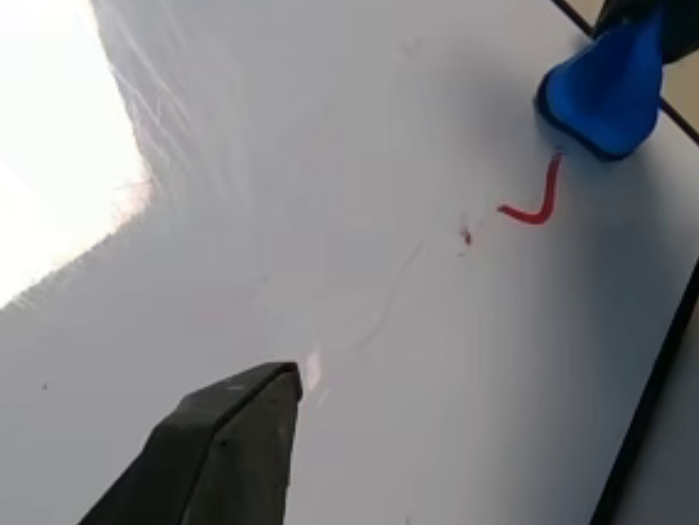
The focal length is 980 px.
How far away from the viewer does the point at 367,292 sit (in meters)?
0.214

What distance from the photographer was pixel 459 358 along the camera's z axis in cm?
21.7

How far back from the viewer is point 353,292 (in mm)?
212

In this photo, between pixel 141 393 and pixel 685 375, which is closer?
pixel 141 393

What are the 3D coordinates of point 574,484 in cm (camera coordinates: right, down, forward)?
(5.2, 5.1, 21.7)

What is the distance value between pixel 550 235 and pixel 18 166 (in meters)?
0.130

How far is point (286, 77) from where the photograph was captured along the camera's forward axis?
9.22 inches

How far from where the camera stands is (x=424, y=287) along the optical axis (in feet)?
0.733

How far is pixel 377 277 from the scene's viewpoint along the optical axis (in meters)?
0.218

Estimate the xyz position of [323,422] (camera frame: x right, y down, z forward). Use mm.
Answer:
(-5, 31, 192)

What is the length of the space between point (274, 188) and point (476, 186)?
58 mm

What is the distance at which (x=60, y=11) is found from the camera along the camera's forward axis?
21.2cm

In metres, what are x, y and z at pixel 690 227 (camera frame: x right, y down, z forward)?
(0.105, -0.011, 0.291)

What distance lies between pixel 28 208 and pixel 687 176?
204mm

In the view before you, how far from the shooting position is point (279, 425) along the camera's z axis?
11.3 centimetres

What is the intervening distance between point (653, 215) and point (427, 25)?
0.282ft

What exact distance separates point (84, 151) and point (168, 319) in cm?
3.7

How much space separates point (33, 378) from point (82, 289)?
20 millimetres

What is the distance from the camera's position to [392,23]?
264 millimetres

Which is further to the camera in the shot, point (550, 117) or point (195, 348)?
point (550, 117)
